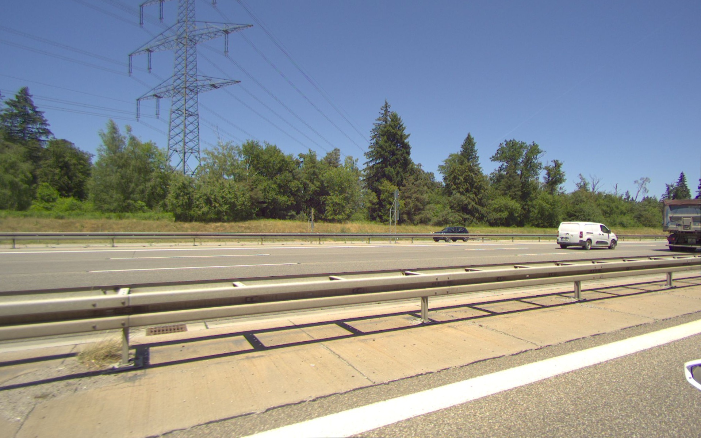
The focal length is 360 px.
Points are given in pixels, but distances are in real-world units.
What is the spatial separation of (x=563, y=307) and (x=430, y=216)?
73147 millimetres

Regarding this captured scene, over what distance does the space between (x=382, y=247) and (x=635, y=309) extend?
13622 millimetres

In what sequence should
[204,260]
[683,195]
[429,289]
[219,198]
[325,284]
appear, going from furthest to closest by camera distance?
[219,198], [683,195], [204,260], [429,289], [325,284]

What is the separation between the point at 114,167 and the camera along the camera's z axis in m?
56.5

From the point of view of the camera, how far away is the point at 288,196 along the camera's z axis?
220ft

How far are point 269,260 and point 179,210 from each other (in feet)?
151

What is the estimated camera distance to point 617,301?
273 inches

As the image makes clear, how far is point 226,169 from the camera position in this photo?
5994 cm

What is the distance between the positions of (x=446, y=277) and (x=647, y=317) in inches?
135

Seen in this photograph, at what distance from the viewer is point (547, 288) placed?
8045 millimetres

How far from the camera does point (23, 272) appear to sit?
29.4 ft

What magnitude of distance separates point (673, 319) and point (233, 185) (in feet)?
182

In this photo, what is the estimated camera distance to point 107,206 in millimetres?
58021

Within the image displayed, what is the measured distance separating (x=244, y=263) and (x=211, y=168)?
54.9 m

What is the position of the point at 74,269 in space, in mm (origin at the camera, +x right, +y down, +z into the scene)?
(-7408, 1215, 9543)

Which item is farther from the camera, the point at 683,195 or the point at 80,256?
the point at 683,195

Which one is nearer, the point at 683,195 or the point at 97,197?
the point at 683,195

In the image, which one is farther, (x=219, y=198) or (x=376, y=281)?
(x=219, y=198)

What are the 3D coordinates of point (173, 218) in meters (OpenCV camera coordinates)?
(-25.80, -0.41, 51.70)

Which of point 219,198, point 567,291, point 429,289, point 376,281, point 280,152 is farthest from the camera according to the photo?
point 280,152

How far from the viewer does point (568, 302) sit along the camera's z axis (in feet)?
22.0

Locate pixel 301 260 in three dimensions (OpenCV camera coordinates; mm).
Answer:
(-1840, 1339, 12780)

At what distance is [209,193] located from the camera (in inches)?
2093
